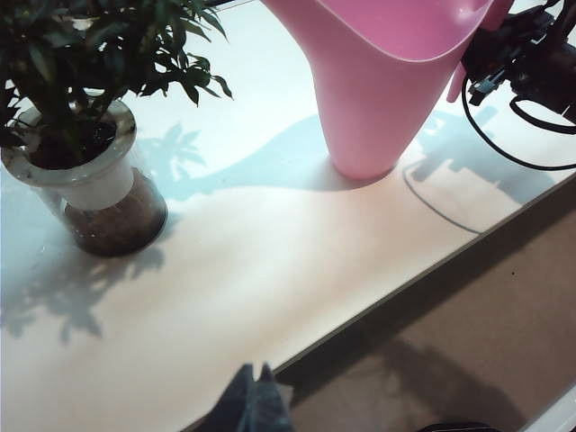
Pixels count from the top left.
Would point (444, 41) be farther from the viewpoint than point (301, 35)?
Yes
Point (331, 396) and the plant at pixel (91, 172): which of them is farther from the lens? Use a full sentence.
Out of point (331, 396) and the plant at pixel (91, 172), the one further from the camera is point (331, 396).
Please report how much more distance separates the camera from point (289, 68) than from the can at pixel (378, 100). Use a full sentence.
From the viewpoint, point (289, 68) is farther than the can at pixel (378, 100) by approximately 24.4 centimeters.
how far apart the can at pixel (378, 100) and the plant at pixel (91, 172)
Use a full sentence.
The straight-line distance between the can at pixel (378, 100) and the plant at pixel (91, 172) is 25.7 centimeters.
